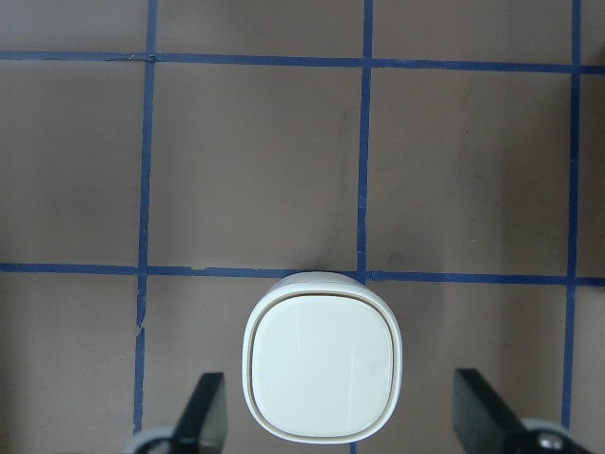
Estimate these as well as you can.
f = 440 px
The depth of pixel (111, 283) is four hundred ninety millimetres.
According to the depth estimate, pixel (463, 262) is four hundred ninety millimetres from the camera.
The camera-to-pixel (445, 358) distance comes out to four hundred ninety-two millimetres.
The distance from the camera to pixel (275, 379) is three hundred sixty-five millimetres.
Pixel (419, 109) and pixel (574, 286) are two hundred sixty-three millimetres apart.
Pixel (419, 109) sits four hundred eighty-six millimetres from the camera.
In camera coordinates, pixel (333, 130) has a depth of four hundred eighty-eight millimetres.
